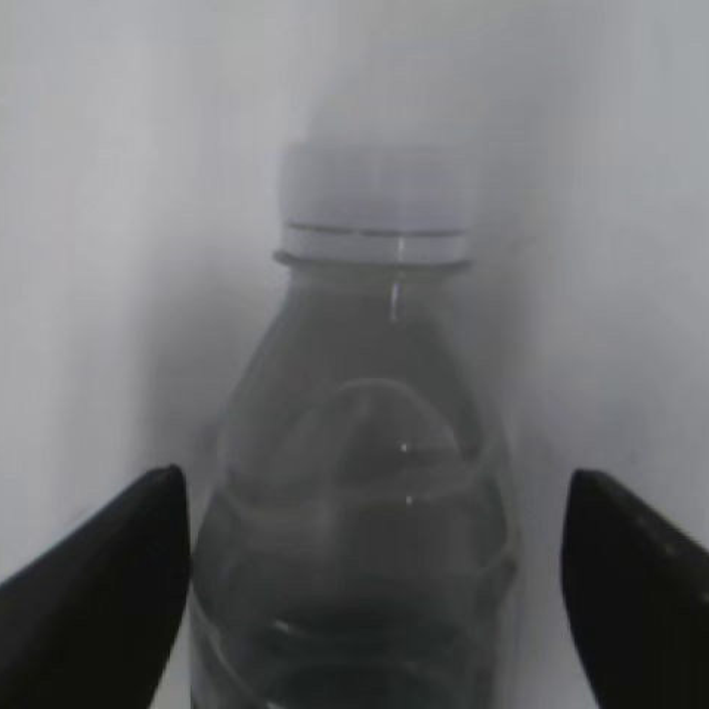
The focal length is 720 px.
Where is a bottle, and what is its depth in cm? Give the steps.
Pixel: (353, 576)
Opposite edges: (223, 426), (498, 426)
Size in pixels = 498 − 223 = 275 px
Physical size ≈ 6.0 cm
Depth = focal length × physical size ÷ size in pixels = 720 × 6.0 ÷ 275 = 15.7 cm
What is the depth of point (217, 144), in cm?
14.3
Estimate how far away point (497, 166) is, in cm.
14.7
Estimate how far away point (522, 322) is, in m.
0.15
